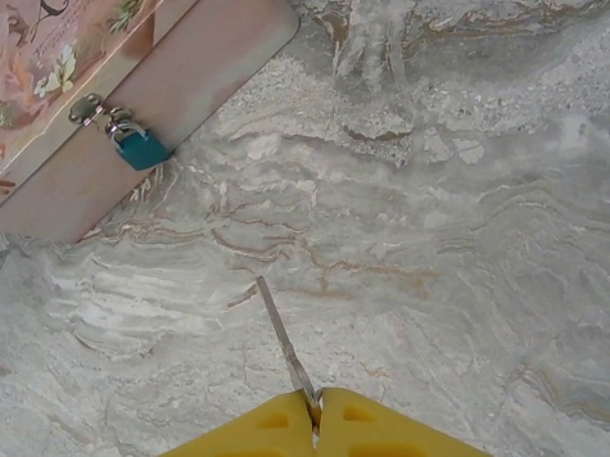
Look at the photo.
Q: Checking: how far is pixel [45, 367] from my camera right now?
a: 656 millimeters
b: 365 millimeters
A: b
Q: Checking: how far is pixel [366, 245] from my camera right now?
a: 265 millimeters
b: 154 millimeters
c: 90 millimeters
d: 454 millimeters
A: a
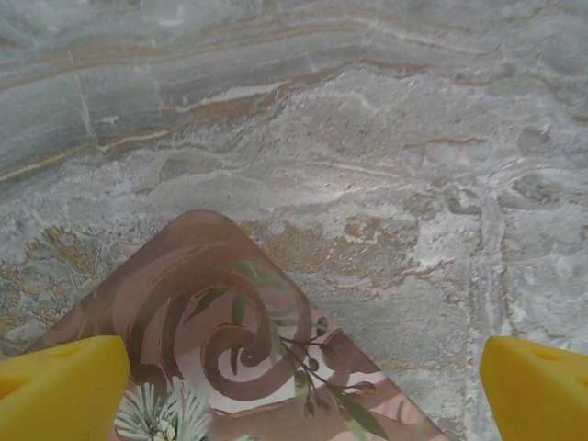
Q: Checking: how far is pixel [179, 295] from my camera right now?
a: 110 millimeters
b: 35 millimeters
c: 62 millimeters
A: a
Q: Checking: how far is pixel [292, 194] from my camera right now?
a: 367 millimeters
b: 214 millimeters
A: b
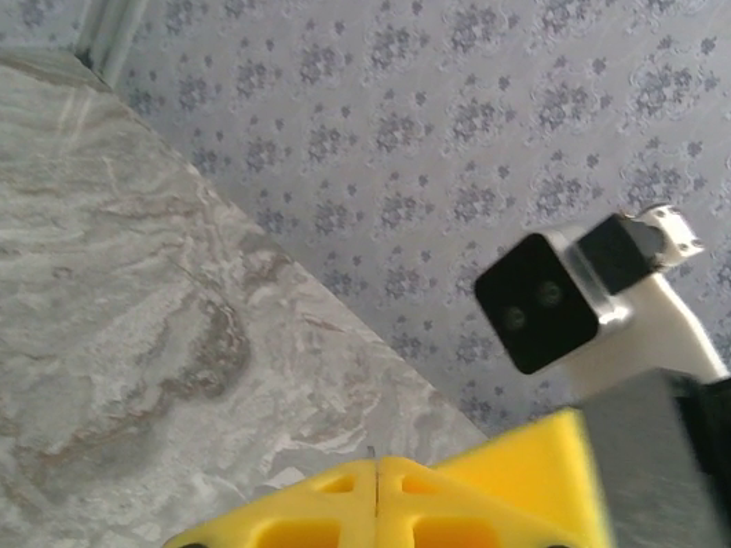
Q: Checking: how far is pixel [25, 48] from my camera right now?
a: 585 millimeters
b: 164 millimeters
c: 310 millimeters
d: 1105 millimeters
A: a
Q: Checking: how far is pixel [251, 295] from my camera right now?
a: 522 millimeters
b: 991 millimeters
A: a
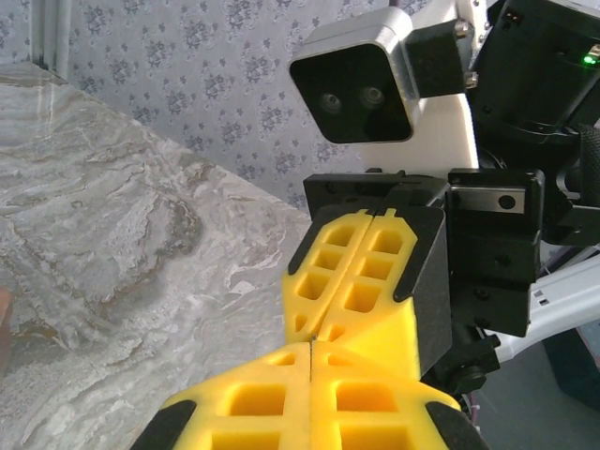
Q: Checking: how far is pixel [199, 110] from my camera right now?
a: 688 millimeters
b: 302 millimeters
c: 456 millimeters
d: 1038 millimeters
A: a
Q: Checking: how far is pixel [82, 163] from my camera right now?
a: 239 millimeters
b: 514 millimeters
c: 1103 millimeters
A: b
